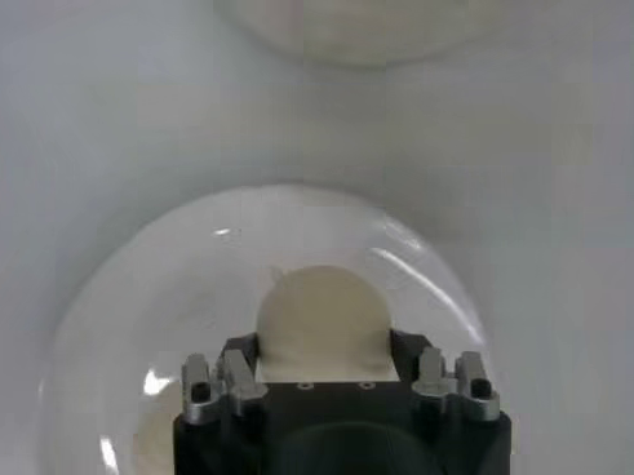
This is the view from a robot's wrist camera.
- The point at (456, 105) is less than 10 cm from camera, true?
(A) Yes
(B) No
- (B)
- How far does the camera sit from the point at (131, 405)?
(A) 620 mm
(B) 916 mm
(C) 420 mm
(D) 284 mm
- (D)
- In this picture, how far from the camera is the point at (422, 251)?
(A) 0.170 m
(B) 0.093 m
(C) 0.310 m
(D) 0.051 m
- (C)
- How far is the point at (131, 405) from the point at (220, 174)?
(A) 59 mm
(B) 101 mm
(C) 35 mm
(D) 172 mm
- (D)
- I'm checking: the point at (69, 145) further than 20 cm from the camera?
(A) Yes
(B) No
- (A)
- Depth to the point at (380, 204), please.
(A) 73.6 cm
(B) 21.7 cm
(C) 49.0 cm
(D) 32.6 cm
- (D)
